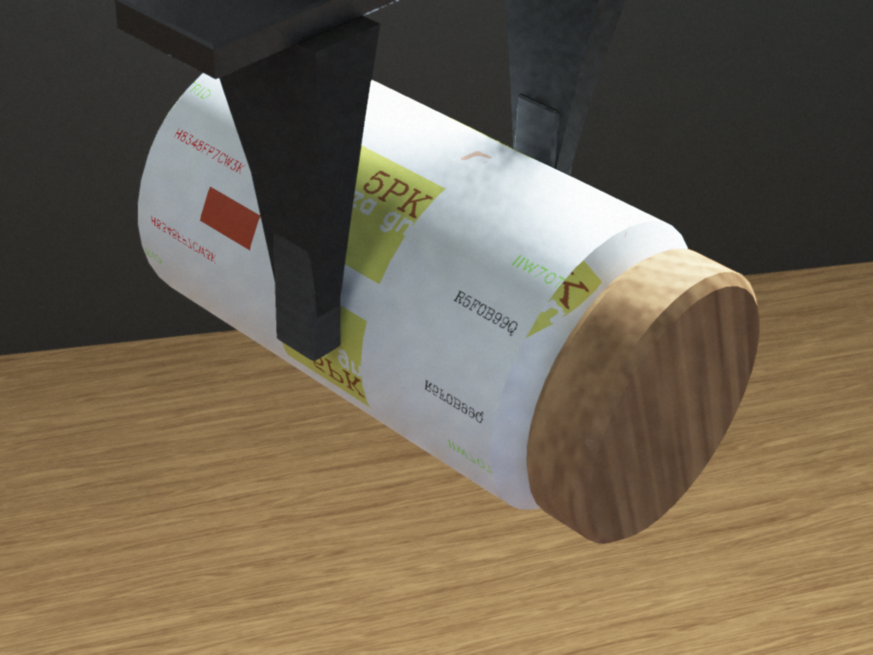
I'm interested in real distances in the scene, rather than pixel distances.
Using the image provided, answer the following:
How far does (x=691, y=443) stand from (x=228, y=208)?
0.106 meters

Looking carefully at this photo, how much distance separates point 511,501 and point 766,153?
2688mm

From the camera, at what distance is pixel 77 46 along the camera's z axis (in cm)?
255.8

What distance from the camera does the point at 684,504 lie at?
7.472 ft

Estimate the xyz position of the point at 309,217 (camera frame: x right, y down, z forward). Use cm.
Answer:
(-2.3, -2.0, 28.1)

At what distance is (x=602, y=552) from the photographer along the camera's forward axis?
7.126 feet

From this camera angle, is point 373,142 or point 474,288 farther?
point 373,142

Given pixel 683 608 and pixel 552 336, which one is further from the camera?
pixel 683 608

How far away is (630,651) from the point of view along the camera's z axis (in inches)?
77.67

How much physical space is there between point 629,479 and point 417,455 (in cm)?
213.5

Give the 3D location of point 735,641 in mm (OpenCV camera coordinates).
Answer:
(383, 403, 1985)

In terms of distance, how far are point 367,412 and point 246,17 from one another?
0.104 m

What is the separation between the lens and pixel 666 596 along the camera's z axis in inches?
81.71

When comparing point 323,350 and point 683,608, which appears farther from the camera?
point 683,608

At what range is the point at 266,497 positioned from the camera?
7.612 ft

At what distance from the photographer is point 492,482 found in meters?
0.296

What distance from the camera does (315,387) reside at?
2.630 m
